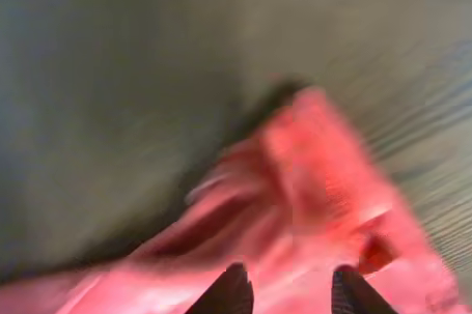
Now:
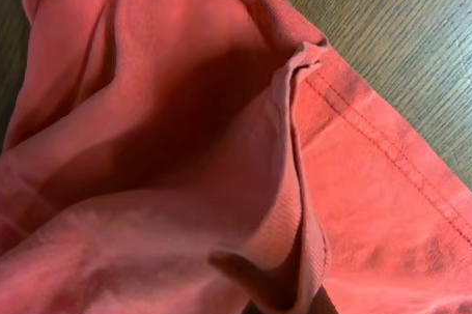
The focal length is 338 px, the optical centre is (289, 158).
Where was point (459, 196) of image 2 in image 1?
out of view
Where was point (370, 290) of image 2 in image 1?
out of view
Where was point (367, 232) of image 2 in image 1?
out of view
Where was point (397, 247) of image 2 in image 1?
out of view
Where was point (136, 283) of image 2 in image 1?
out of view
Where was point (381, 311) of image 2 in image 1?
out of view
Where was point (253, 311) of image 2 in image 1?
on the gripper
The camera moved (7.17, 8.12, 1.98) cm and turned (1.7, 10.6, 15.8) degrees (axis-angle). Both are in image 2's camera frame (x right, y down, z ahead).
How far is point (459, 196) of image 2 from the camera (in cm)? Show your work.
Same point in image 1: out of view, so can't triangulate
Depth by eye ≈ 17.2 cm
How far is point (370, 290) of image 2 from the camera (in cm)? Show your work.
Same point in image 1: out of view, so can't triangulate
Depth by eye ≈ 18.2 cm
